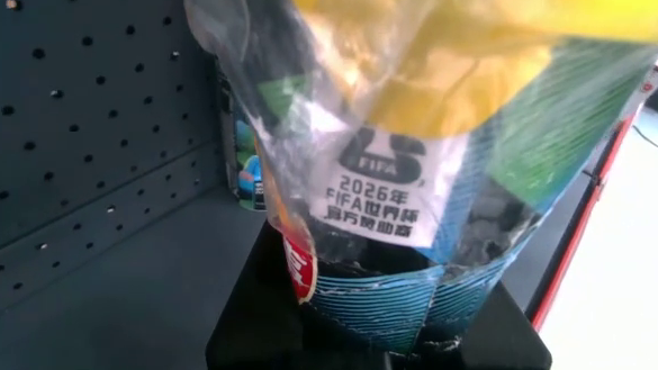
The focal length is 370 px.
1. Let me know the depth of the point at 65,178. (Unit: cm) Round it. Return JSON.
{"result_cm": 24}
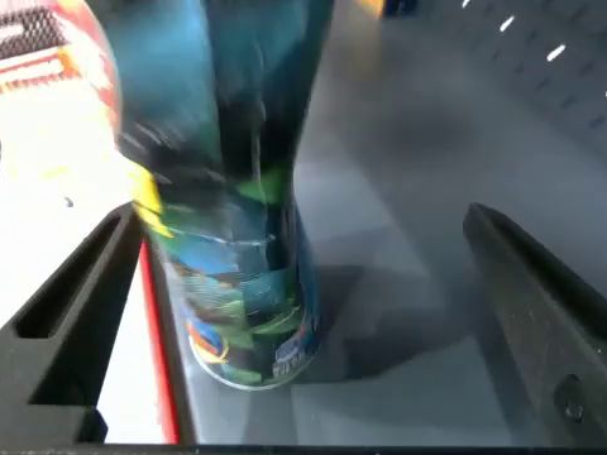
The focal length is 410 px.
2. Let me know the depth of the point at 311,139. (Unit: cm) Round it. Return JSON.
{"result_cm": 32}
